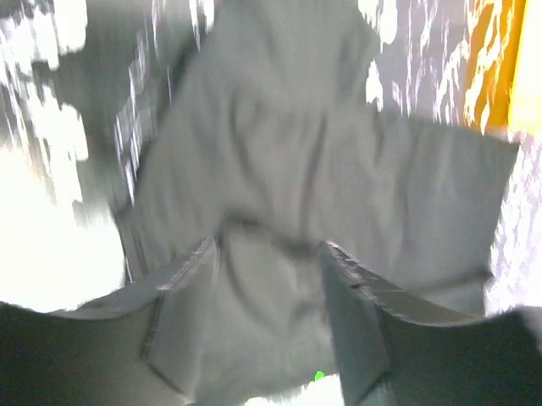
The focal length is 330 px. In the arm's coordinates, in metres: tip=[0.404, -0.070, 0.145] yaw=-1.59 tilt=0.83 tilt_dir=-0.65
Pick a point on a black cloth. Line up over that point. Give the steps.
Black cloth: pixel (272, 156)
Where the gripper would land: (178, 198)
Error right in the image ≈ 0.085 m
Error up in the image ≈ 0.030 m
Image right, in the arm's axes = (cos(yaw), sin(yaw)) = (cos(-1.59), sin(-1.59)) = (-0.019, -1.000)
Image up, in the arm's axes = (-sin(yaw), cos(yaw)) = (1.000, -0.019)
Move = error right * image right + error up * image up = 0.085 * (-0.019, -1.000) + 0.030 * (1.000, -0.019) = (0.028, -0.086) m
Target = tip + move = (0.404, -0.070) + (0.028, -0.086) = (0.432, -0.156) m
Length of the move = sqrt(0.028^2 + (-0.086)^2) = 0.090 m
Already lined up (within 0.02 m)? 0.090 >= 0.02, so no
